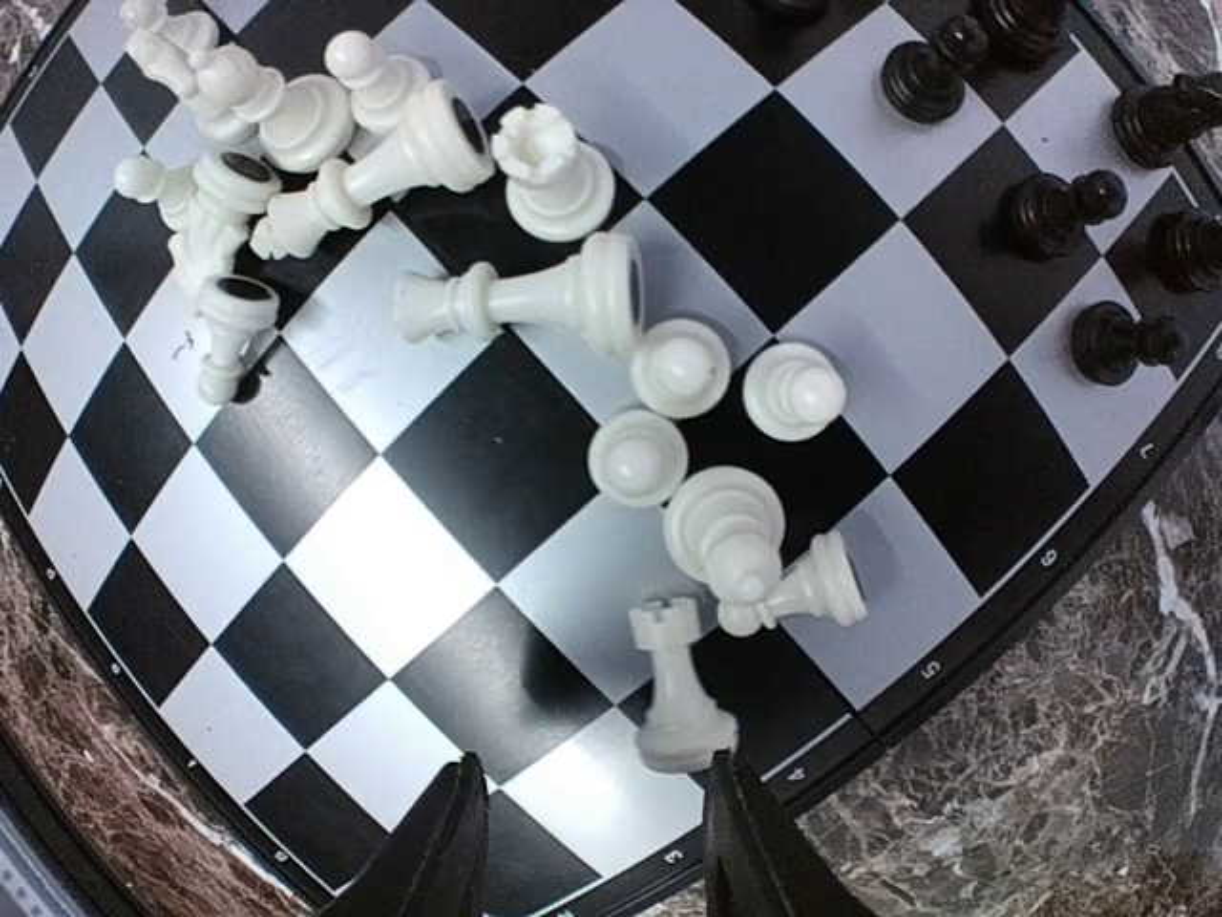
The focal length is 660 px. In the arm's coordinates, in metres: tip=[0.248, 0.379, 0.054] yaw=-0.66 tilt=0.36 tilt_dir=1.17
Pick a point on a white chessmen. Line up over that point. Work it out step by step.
White chessmen: at (684, 730)
Spot straight below the gripper: (607, 724)
Gap right in the picture ≈ 0.014 m
Gap up in the picture ≈ 0.005 m
Picture right, in the arm's axes = (cos(yaw), sin(yaw)) = (cos(-0.66), sin(-0.66)) = (0.790, -0.613)
Picture up, in the arm's axes = (-sin(yaw), cos(yaw)) = (0.613, 0.790)
Move = gap right × picture right + gap up × picture up = 0.014 × (0.790, -0.613) + 0.005 × (0.613, 0.790) = (0.014, -0.005) m
New position = tip + move = (0.248, 0.379) + (0.014, -0.005) = (0.262, 0.374) m
Length of the move = √(0.014² + (-0.005)²) = 0.015 m
Lined up to begin with (within 0.02 m)? 0.015 < 0.02, so yes
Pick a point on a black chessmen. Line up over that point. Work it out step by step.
Black chessmen: at (923, 75)
Spot straight below the gripper: (607, 724)
Gap right in the picture ≈ 0.054 m
Gap up in the picture ≈ 0.116 m
Picture right, in the arm's axes = (cos(yaw), sin(yaw)) = (cos(-0.66), sin(-0.66)) = (0.790, -0.613)
Picture up, in the arm's axes = (-sin(yaw), cos(yaw)) = (0.613, 0.790)
Move = gap right × picture right + gap up × picture up = 0.054 × (0.790, -0.613) + 0.116 × (0.613, 0.790) = (0.114, 0.059) m
New position = tip + move = (0.248, 0.379) + (0.114, 0.059) = (0.362, 0.438) m
Length of the move = √(0.114² + 0.059²) = 0.128 m
Lined up to begin with (within 0.02 m)? 0.128 ≥ 0.02, so no
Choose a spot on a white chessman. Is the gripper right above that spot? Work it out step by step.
White chessman: at (821, 587)
Spot straight below the gripper: (607, 724)
Gap right in the picture ≈ 0.037 m
Gap up in the picture ≈ 0.029 m
Picture right, in the arm's axes = (cos(yaw), sin(yaw)) = (cos(-0.66), sin(-0.66)) = (0.790, -0.613)
Picture up, in the arm's axes = (-sin(yaw), cos(yaw)) = (0.613, 0.790)
Move = gap right × picture right + gap up × picture up = 0.037 × (0.790, -0.613) + 0.029 × (0.613, 0.790) = (0.047, 0.000) m
New position = tip + move = (0.248, 0.379) + (0.047, 0.000) = (0.295, 0.379) m
Length of the move = √(0.047² + 0.000²) = 0.047 m
Lined up (within 0.02 m)? 0.047 ≥ 0.02, so no
